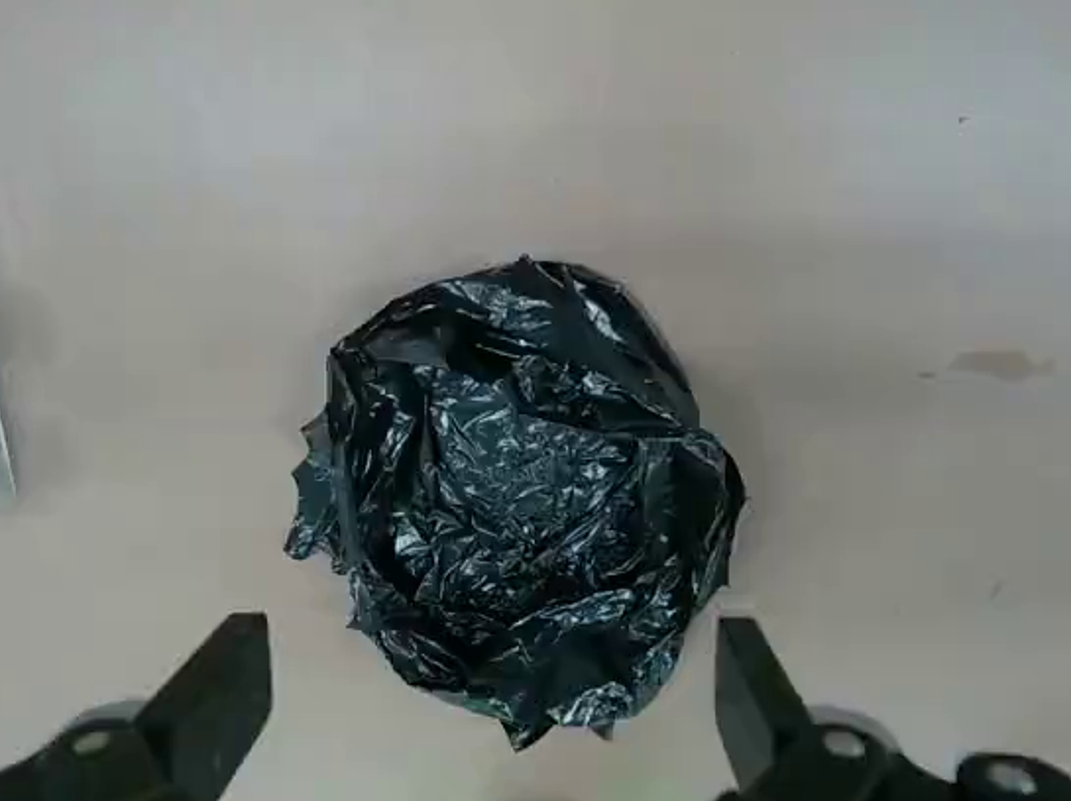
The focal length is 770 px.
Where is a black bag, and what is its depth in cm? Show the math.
Pixel: (519, 493)
Opposite edges: (367, 322), (673, 665)
Span in pixels = √((673 - 367)² + (665 - 322)²) = 460 px
Physical span ≈ 36.0 cm
Distance from the camera = focal length × physical span / span in pixels = 770 × 36.0 / 460 = 60.3 cm
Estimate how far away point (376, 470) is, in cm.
58.8
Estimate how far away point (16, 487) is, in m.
0.625
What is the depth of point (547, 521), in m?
0.628
